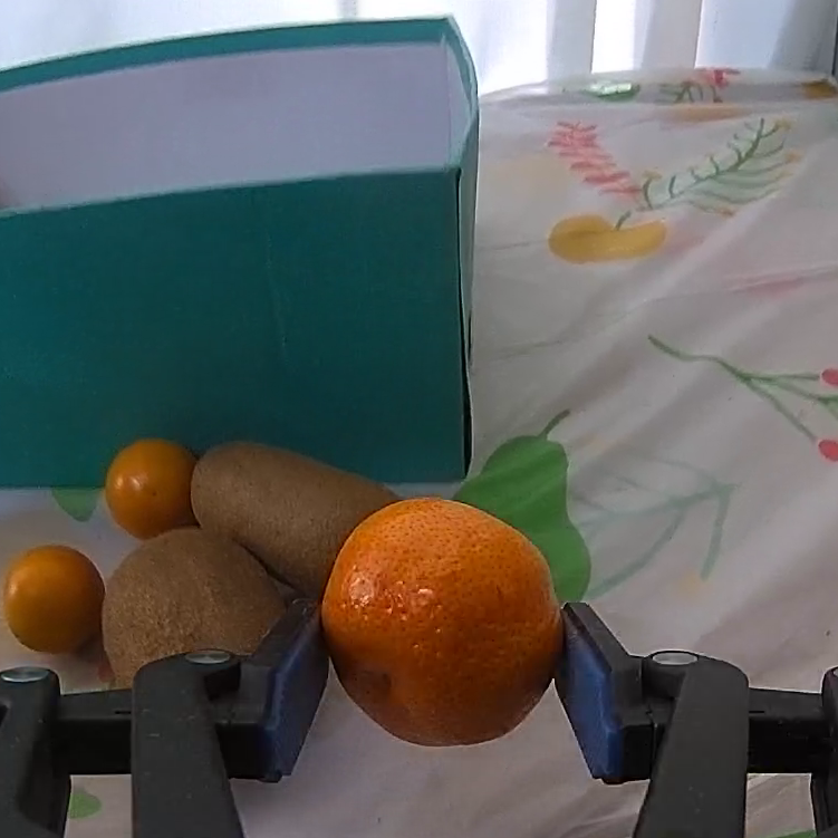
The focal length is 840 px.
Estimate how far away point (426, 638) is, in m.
0.118
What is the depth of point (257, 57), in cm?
38.0
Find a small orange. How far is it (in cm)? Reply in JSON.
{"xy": [440, 618], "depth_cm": 11.8}
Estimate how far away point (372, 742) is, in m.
0.204
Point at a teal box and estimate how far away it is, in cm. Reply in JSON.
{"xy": [199, 241], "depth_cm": 21.9}
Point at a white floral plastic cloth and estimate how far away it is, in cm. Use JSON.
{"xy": [818, 392], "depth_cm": 30.8}
